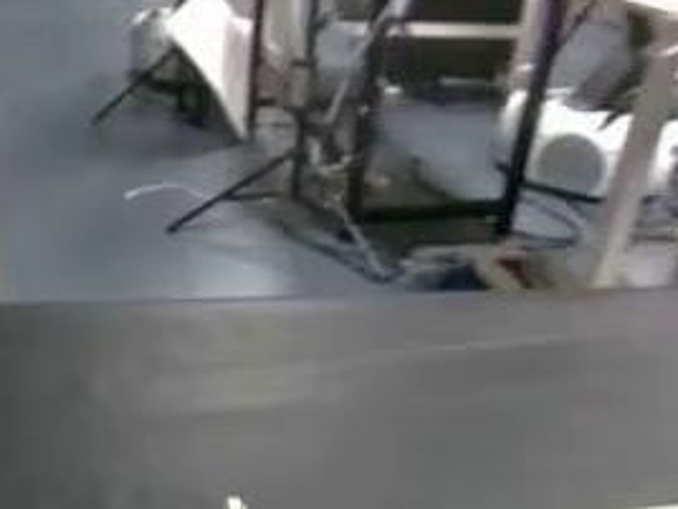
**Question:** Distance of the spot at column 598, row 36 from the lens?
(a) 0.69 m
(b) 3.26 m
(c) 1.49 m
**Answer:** (b) 3.26 m

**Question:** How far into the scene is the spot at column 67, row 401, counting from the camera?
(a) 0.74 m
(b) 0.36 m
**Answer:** (b) 0.36 m

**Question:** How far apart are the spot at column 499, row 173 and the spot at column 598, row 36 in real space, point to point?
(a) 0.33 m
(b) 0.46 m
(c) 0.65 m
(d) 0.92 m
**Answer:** (c) 0.65 m

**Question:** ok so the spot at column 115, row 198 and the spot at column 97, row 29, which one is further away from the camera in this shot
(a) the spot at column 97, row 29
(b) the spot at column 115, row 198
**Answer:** (a) the spot at column 97, row 29

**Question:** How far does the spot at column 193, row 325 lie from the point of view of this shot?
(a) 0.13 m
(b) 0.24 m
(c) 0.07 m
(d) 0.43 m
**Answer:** (d) 0.43 m

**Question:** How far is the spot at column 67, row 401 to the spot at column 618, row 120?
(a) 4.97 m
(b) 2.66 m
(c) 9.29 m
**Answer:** (b) 2.66 m

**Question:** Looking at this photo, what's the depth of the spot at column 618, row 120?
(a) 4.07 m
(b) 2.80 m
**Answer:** (b) 2.80 m

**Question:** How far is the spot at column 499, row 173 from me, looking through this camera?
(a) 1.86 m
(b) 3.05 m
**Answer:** (b) 3.05 m

